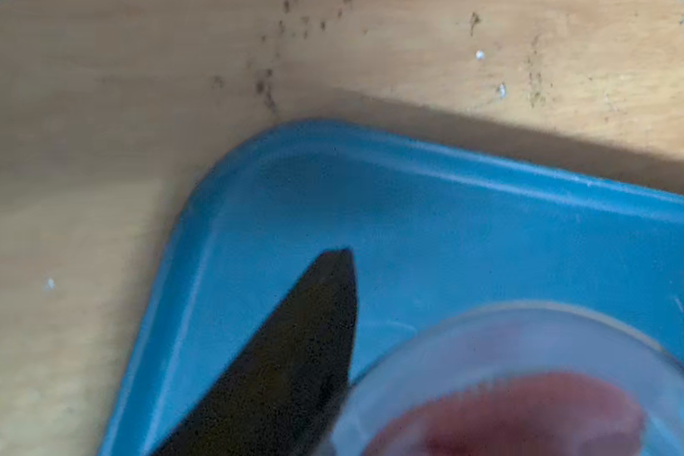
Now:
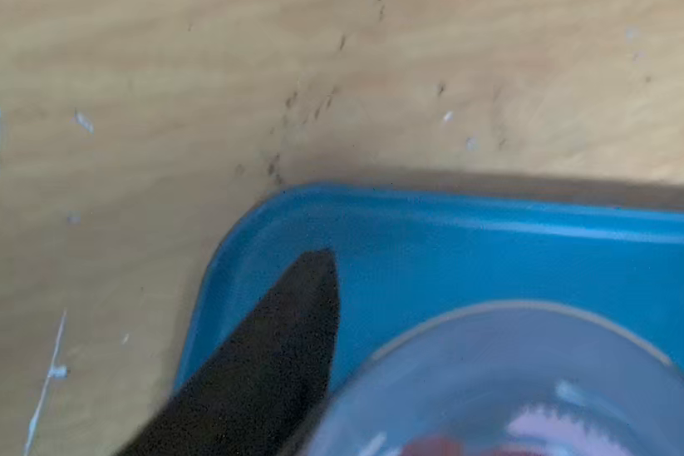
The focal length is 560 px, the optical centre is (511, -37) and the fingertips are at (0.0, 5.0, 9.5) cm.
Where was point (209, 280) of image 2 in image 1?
[181, 229]
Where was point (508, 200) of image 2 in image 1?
[538, 166]
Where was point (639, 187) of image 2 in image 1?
[671, 164]
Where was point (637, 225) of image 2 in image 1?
[667, 207]
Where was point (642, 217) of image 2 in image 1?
[676, 201]
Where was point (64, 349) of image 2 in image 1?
out of view
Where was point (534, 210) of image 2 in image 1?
[565, 180]
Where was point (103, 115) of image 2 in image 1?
out of view
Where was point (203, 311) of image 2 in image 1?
[171, 266]
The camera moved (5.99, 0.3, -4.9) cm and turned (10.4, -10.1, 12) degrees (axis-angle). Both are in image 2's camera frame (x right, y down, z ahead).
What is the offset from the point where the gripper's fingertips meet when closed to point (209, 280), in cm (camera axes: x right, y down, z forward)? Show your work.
In image 1: (181, 229)
Lens distortion: small
Corrected for the turn = (181, 229) rotated by (-10.4, 10.1, -12) degrees = (346, 396)
Disparity in x = 346 - 209 = 137 px
Pixels from centre = 346 - 511 = -165 px
Depth = (focal length · move right - pixels from centre · move ahead) / disparity = (560 · 5.99 - (-165) · (-4.9)) / 137 = (3354.4 - 808.5) / 137 = 2545.9 / 137 = 18.6 cm
Right of the camera ≈ -10.1 cm
Down from the camera ≈ 9.9 cm
From the fingertips = (right, down, depth) - fingertips = (-10.1, 9.9, 18.6) - (0.0, 5.0, 9.5) = (-10.1, 4.9, 9.1) cm
If I closed now, would that point be between the fingertips? no
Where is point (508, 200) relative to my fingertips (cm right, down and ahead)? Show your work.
In image 1: (538, 166)
Lens distortion: small
Corrected for the turn = (538, 166) rotated by (-10.4, 10.1, -12) degrees = (704, 276)
Disparity in x = 704 - 508 = 196 px
Pixels from centre = 704 - 511 = 193 px
Depth = (focal length · move right - pixels from centre · move ahead) / disparity = (560 · 5.99 - 193 · (-4.9)) / 196 = (3354.4 - (-945.7)) / 196 = 4300.1 / 196 = 21.9 cm
Right of the camera ≈ -0.1 cm
Down from the camera ≈ 8.7 cm
From the fingertips = (right, down, depth) - fingertips = (-0.1, 8.7, 21.9) - (0.0, 5.0, 9.5) = (-0.1, 3.7, 12.4) cm
If I closed now, would that point be between the fingertips? no
